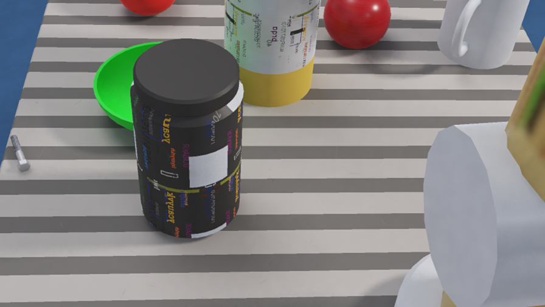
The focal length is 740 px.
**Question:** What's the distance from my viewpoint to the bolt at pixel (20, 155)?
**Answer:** 641 mm

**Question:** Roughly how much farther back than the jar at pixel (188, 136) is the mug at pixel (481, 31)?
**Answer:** 237 mm

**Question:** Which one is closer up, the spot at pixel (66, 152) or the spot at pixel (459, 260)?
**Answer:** the spot at pixel (459, 260)

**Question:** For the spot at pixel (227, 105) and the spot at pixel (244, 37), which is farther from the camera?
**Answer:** the spot at pixel (244, 37)

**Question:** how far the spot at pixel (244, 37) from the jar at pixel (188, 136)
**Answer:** 186 mm

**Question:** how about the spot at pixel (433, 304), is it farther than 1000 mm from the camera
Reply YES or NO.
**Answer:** NO

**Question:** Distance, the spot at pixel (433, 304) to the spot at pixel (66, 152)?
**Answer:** 342 mm

